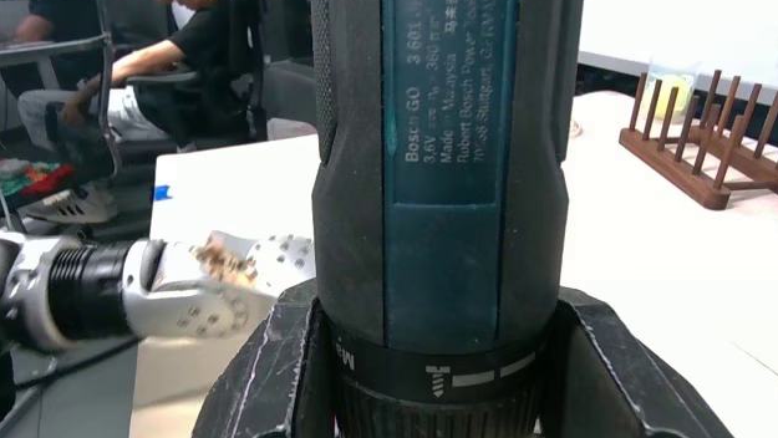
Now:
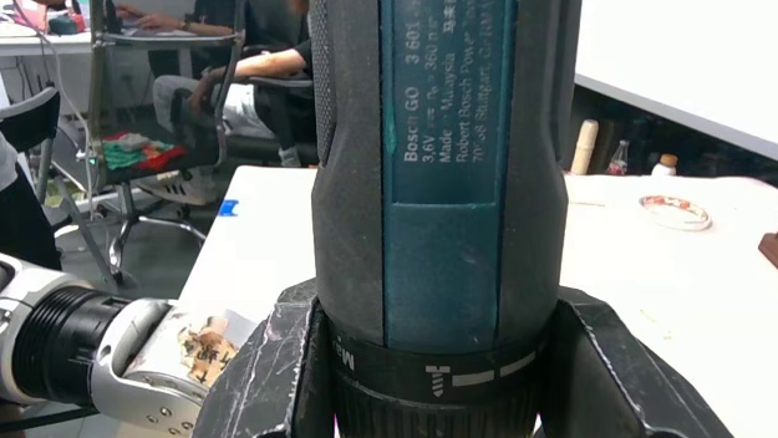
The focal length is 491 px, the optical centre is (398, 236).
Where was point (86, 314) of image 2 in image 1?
[99, 261]
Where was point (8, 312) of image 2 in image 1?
[31, 271]
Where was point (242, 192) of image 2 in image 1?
[170, 178]
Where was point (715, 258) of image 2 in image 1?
[588, 153]
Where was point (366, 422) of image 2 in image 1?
on the gripper
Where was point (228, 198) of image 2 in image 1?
[158, 184]
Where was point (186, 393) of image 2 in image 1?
[209, 299]
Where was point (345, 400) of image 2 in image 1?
on the gripper
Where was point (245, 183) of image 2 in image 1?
[173, 169]
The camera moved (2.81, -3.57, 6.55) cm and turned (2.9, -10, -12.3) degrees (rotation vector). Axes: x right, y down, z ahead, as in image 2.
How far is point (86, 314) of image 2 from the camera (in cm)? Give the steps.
Same point in image 1: (99, 261)
Lens distortion: small
Corrected for the turn = (99, 261) rotated by (-2.9, 10, 12.3) degrees = (204, 232)
Parallax in x = 204 - 86 = 118 px
Pixels from centre = 204 - 398 = -194 px
Depth = (focal length * move right - pixels from centre * move ahead) / parallax = (491 * 2.81 - (-194) * 6.55) / 118 = (1379.71 - (-1270.7)) / 118 = 2650.41 / 118 = 22.5 cm
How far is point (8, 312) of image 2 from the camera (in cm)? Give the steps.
Same point in image 1: (31, 271)
Lens distortion: too large to triangulate
Depth by eye ≈ 21.4 cm
